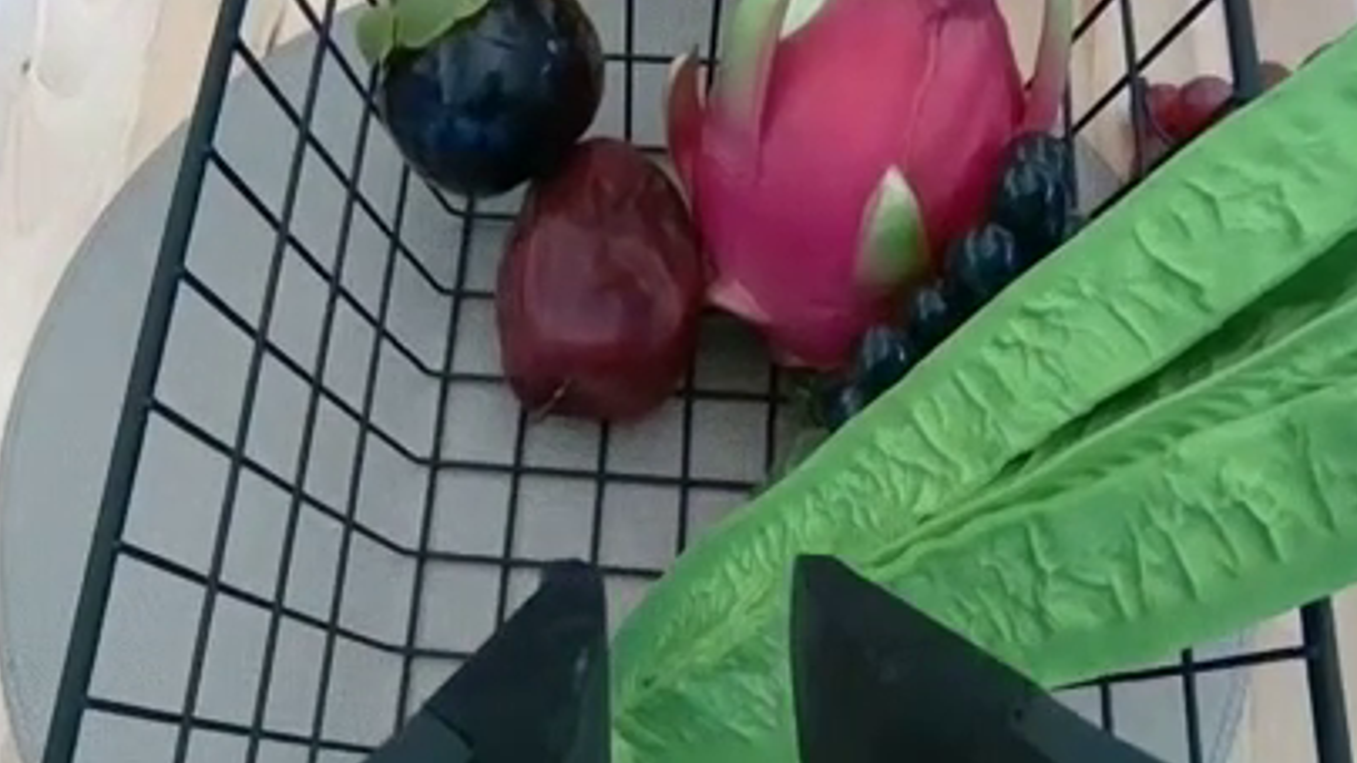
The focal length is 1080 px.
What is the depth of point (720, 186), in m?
0.28
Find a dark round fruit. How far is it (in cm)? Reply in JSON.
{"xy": [485, 75], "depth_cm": 27.9}
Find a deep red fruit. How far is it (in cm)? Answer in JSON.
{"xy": [602, 273], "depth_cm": 29.1}
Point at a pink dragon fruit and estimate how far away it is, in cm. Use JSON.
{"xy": [878, 115], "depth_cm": 25.0}
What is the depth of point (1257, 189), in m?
0.16
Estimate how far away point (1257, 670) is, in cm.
30.3
